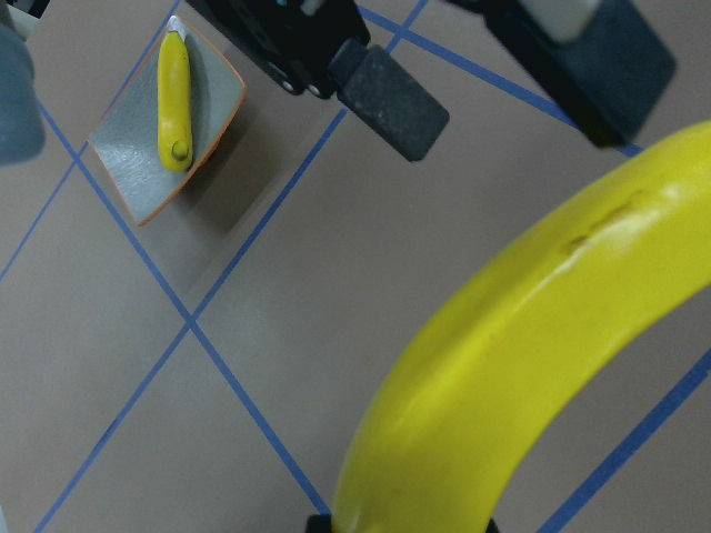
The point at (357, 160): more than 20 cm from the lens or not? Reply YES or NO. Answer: YES
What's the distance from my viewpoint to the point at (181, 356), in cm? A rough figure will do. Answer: about 59 cm
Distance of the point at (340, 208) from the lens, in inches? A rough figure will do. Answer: about 21 in
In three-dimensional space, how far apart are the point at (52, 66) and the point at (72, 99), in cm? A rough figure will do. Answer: about 13 cm
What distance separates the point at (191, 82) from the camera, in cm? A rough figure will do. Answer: about 64 cm
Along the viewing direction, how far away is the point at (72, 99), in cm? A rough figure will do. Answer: about 86 cm
